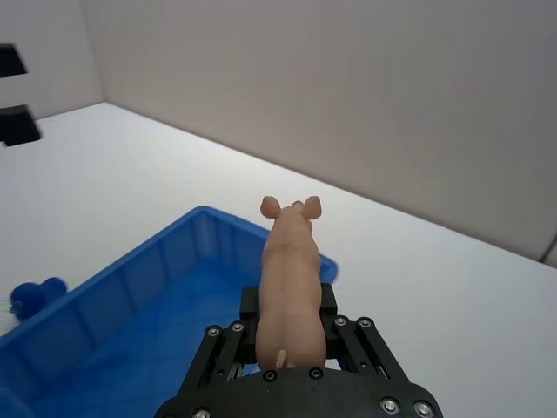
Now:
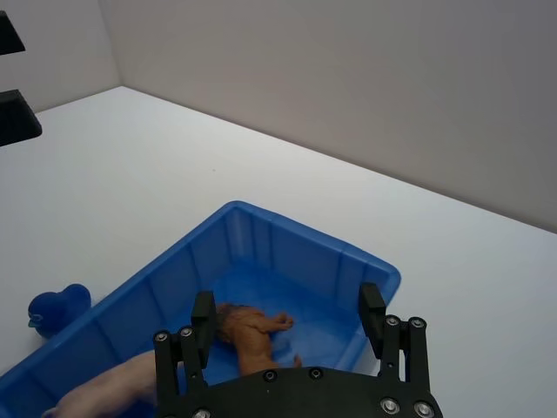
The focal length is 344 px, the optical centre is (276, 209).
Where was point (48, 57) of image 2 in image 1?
[34, 72]
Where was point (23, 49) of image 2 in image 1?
[25, 72]
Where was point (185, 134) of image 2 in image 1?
[163, 148]
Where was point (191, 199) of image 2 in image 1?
[166, 207]
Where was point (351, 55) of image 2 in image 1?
[311, 82]
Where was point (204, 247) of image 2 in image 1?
[172, 245]
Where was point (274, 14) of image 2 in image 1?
[246, 44]
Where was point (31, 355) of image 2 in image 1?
[15, 329]
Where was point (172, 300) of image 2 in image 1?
[143, 291]
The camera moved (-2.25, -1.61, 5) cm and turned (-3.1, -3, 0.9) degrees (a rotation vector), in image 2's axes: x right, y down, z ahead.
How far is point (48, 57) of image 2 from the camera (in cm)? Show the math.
In image 1: (34, 72)
Lens distortion: small
Without the rotation = (34, 72) rotated by (3.1, 3, -0.9) degrees = (53, 59)
Disparity in x = 53 - 48 = 5 px, too small to triangulate
Depth by eye ≈ 68.2 cm
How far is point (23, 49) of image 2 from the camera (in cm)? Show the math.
In image 1: (25, 72)
Lens distortion: small
Without the rotation = (25, 72) rotated by (3.1, 3, -0.9) degrees = (44, 59)
Disparity in x = 44 - 23 = 21 px
Pixels from centre = 44 - 276 = -232 px
Depth = (focal length * move right - pixels from centre * move ahead) / disparity = (344 * (-2.25) - (-232) * 5) / 21 = (-774 - (-1160)) / 21 = 386 / 21 = 18.4 cm
